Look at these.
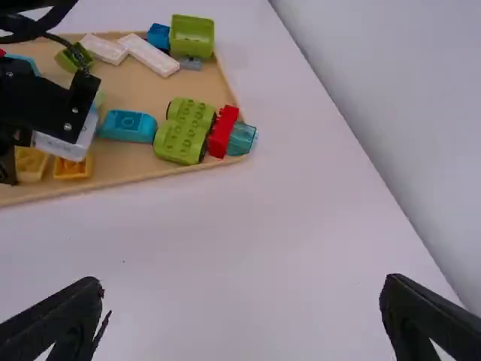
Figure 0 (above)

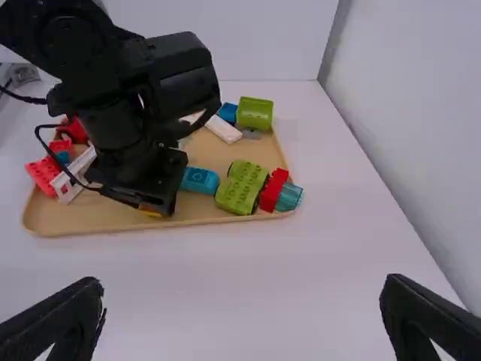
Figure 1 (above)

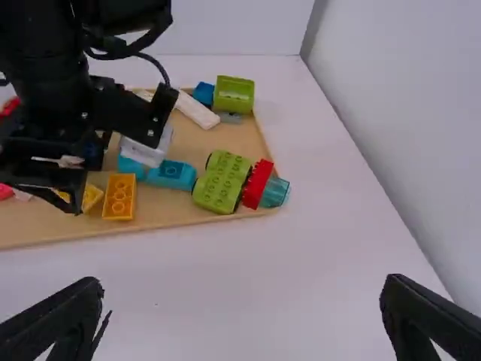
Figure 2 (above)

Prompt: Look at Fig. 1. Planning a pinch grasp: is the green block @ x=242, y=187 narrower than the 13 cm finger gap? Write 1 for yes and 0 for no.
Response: 1

